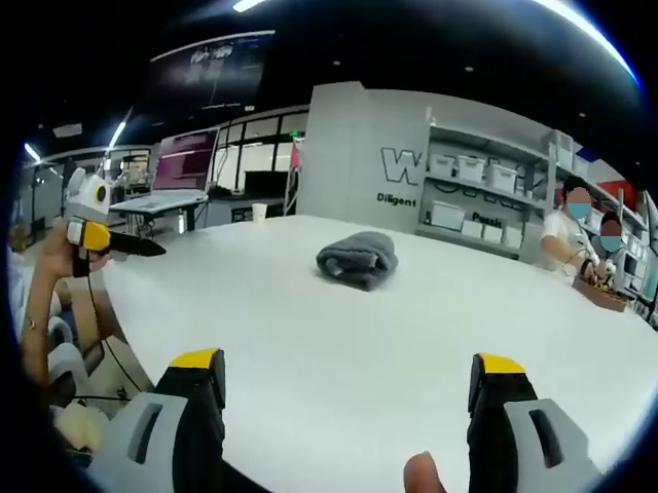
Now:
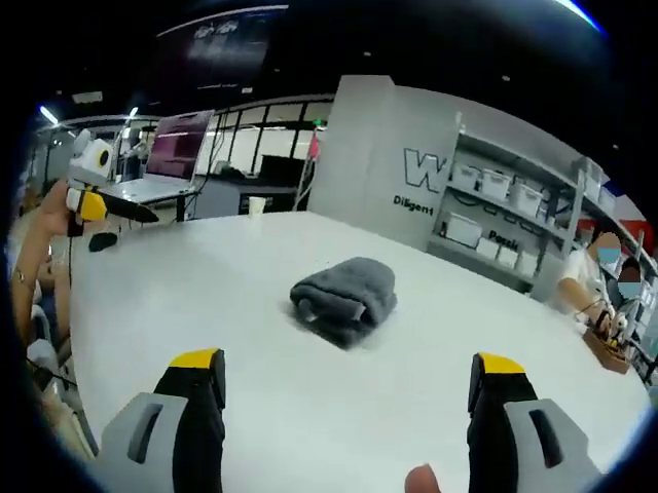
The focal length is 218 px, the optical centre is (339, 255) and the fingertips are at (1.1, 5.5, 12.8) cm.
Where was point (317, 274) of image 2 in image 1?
[335, 243]
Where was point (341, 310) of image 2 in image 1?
[360, 262]
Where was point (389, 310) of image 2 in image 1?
[394, 265]
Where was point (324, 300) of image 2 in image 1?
[346, 256]
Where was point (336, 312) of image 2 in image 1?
[356, 265]
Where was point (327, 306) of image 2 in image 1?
[349, 261]
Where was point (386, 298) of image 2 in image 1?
[390, 255]
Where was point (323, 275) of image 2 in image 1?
[340, 242]
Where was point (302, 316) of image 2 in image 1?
[330, 273]
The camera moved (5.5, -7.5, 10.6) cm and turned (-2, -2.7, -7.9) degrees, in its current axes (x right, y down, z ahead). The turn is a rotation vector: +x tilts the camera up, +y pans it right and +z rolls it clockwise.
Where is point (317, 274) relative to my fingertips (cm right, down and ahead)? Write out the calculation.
Same point in image 1: (335, 243)
Lens distortion: small
With the camera's turn undone = (335, 243) rotated by (2, 2.7, 7.9) degrees = (347, 236)
Shift in y = 236 - 274 = -38 px
Pixels from centre = 236 - 255 = -19 px
Depth = (focal length * move down - pixels from centre * move ahead) / shift = (218 * (-7.5) - (-19) * 10.6) / (-38) = (-1635 - (-201.4)) / (-38) = -1433.6 / (-38) = 37.7 cm
Right of the camera = (x - centre x) * depth / focal length = (317 - 339) * 37.7 / 218 = -3.8 cm
Down from the camera = (y - centre y) * depth / focal length = (274 - 255) * 37.7 / 218 = 3.3 cm
From the fingertips = (right, down, depth) - fingertips = (-3.8, 3.3, 37.7) - (1.1, 5.5, 12.8) = (-4.9, -2.2, 24.9) cm
Between the fingers? no
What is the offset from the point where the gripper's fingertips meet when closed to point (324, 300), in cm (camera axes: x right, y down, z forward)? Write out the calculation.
Same point in image 1: (346, 256)
Lens distortion: small
With the camera's turn undone = (346, 256) rotated by (2, 2.7, 7.9) degrees = (357, 250)
Shift in y = 250 - 300 = -50 px
Pixels from centre = 250 - 255 = -5 px
Depth = (focal length * move down - pixels from centre * move ahead) / shift = (218 * (-7.5) - (-5) * 10.6) / (-50) = (-1635 - (-53)) / (-50) = -1582 / (-50) = 31.6 cm
Right of the camera = (x - centre x) * depth / focal length = (324 - 339) * 31.6 / 218 = -2.2 cm
Down from the camera = (y - centre y) * depth / focal length = (300 - 255) * 31.6 / 218 = 6.5 cm
From the fingertips = (right, down, depth) - fingertips = (-2.2, 6.5, 31.6) - (1.1, 5.5, 12.8) = (-3.3, 1.0, 18.8) cm
Between the fingers? no
